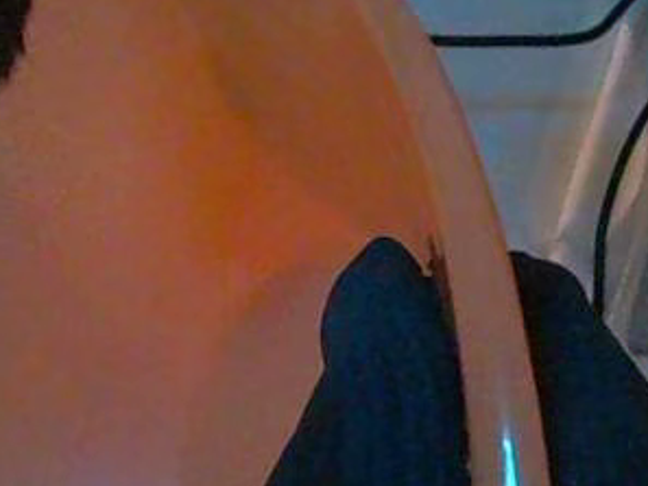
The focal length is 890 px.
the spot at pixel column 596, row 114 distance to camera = 49.8 centimeters
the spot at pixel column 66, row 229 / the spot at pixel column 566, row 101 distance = 36.9 centimeters
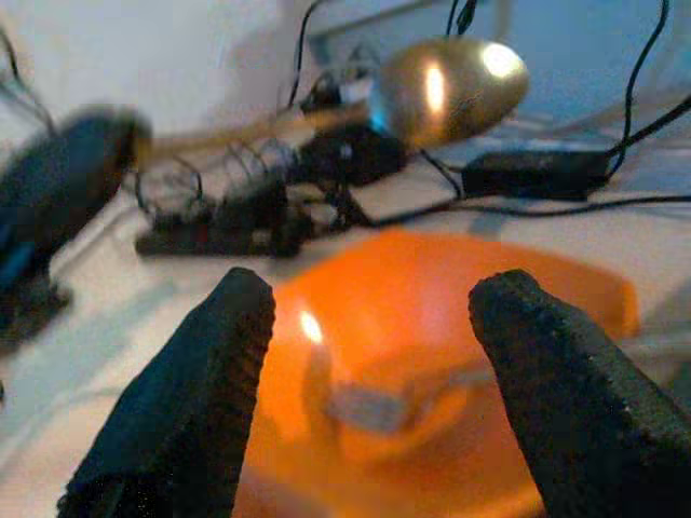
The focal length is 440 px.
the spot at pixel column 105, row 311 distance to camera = 46.4 centimeters
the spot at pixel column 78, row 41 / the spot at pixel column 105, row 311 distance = 35.7 centimeters
